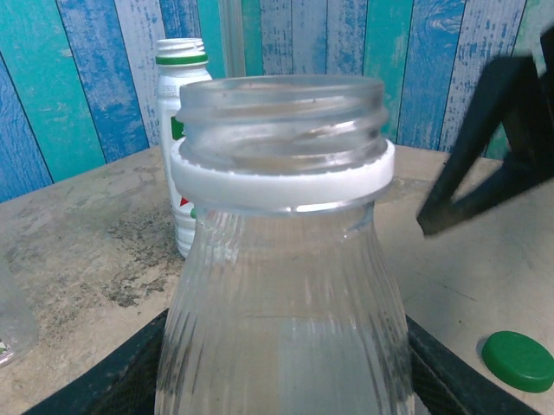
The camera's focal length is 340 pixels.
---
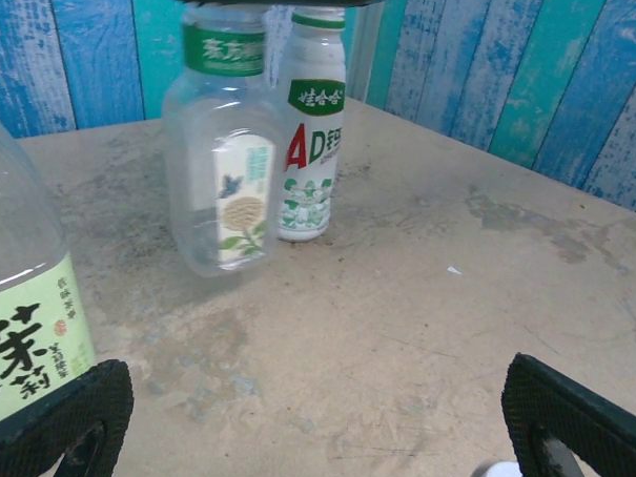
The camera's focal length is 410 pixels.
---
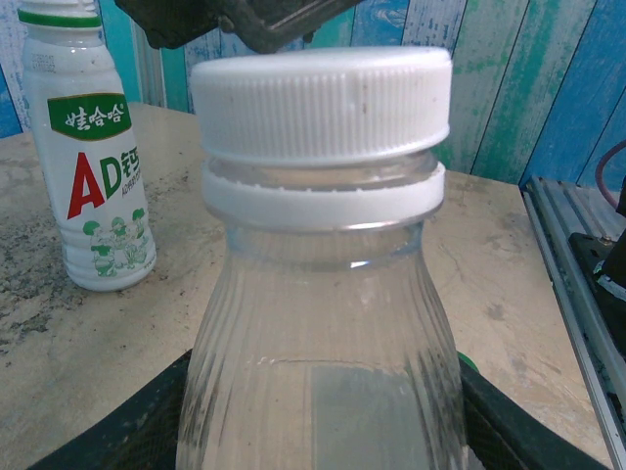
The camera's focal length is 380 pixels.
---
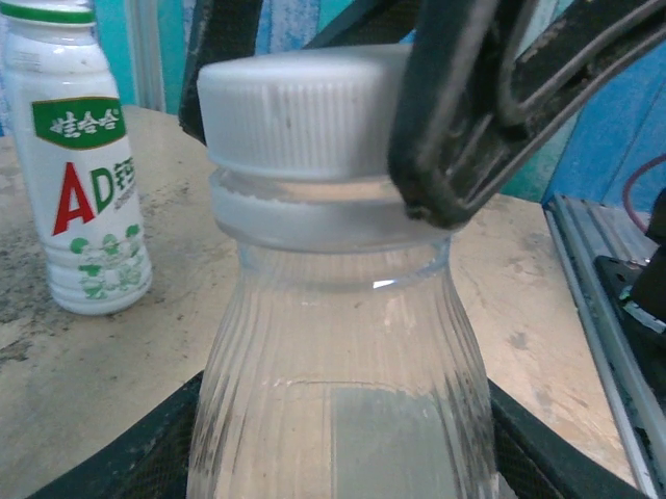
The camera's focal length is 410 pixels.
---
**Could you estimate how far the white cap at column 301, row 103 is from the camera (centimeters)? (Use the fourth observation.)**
5.3 cm

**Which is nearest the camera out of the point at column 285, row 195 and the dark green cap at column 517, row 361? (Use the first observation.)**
the point at column 285, row 195

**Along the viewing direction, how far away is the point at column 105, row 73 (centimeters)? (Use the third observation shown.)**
23.0 cm

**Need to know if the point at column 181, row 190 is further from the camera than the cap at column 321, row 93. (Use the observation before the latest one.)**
yes

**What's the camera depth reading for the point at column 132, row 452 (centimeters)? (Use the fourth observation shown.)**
6.0 cm

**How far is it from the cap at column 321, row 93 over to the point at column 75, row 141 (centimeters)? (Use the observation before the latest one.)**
23.2 cm

